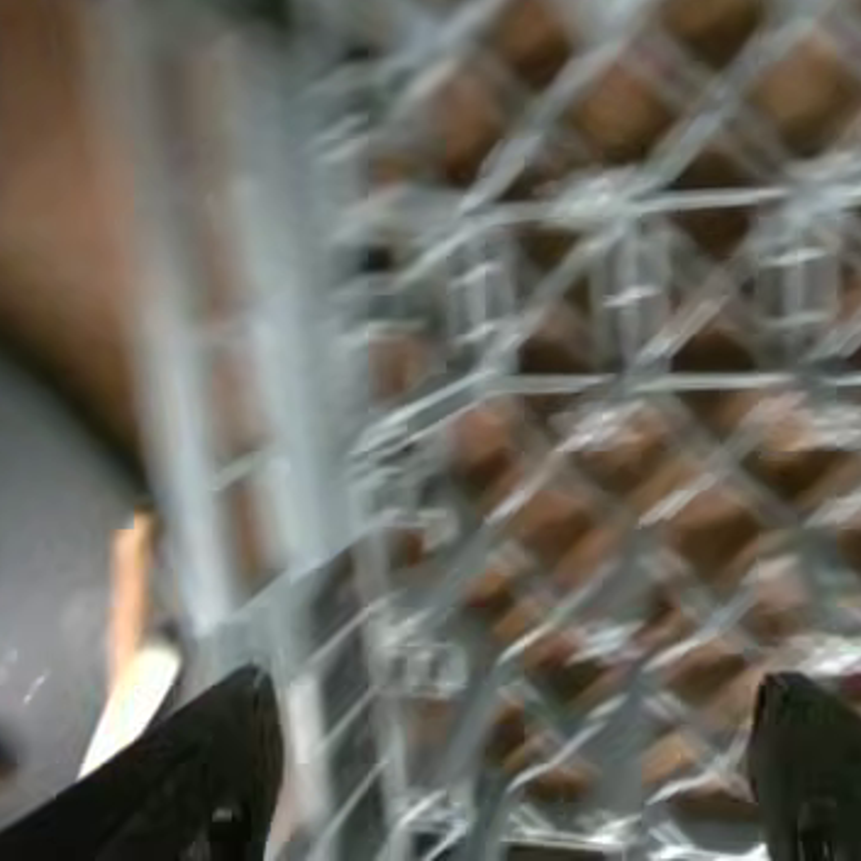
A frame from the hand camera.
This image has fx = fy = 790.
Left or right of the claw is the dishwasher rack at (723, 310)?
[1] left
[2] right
[2] right
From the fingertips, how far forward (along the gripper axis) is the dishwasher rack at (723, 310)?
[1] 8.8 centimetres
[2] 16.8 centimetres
[2] 16.8 centimetres
